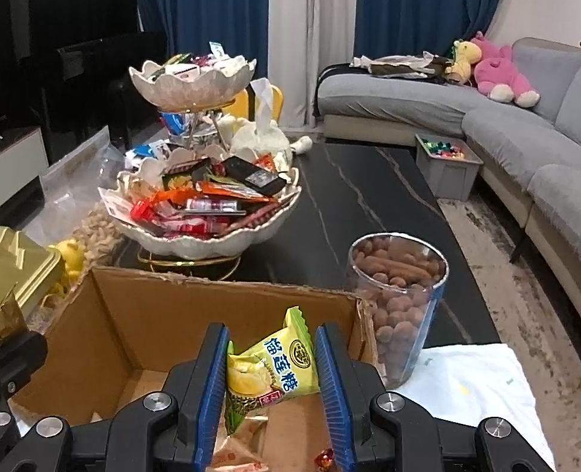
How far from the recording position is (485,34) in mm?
2084

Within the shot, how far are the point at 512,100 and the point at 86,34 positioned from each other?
2.54 metres

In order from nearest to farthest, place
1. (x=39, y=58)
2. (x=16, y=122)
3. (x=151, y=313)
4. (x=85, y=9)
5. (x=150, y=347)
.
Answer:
(x=151, y=313)
(x=150, y=347)
(x=39, y=58)
(x=16, y=122)
(x=85, y=9)

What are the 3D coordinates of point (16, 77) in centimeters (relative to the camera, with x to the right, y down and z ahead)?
(-128.4, -75.3, 124.9)

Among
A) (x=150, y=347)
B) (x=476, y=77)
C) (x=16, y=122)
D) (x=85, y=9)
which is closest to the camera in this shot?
(x=150, y=347)

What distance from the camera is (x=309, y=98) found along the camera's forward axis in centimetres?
235.0

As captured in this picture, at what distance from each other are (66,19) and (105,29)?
1.437 feet

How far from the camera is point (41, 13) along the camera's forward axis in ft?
4.15

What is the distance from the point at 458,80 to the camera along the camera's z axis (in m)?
1.95

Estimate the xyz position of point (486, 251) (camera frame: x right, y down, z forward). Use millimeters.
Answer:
(745, 59, 1251)

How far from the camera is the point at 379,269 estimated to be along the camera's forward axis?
354mm

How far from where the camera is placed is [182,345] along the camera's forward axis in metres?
0.32

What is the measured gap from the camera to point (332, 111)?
5.705 feet

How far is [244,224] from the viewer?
1.489 feet

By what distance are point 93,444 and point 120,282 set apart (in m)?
0.24

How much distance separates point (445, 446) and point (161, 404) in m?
0.07

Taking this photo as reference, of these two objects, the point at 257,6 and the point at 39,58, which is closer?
the point at 39,58

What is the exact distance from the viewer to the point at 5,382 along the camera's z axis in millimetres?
104

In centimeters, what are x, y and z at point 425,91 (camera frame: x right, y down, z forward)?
(69.4, -73.4, 168.0)

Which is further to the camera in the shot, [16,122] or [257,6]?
[257,6]

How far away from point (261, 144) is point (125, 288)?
483 millimetres

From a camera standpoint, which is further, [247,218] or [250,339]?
[247,218]

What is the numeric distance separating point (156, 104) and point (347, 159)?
534mm
